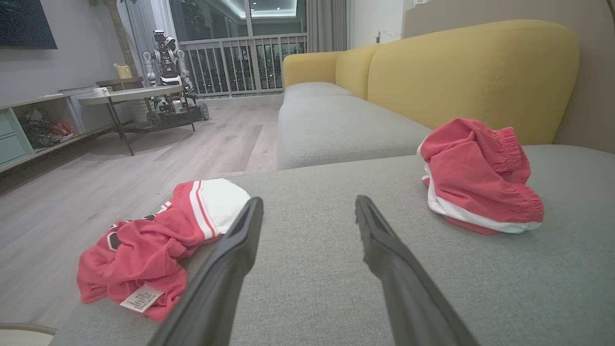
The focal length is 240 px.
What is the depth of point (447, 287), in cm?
23.1
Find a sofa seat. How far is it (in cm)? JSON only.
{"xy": [526, 282], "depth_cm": 22.7}
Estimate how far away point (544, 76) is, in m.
0.618
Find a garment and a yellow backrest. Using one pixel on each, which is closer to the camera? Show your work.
Garment: pixel (483, 198), depth ≈ 28.0 cm
Yellow backrest: pixel (487, 72), depth ≈ 64.5 cm
Compare the depths: 28.0 < 64.5
Closer to the camera: garment
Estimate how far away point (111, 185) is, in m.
1.373
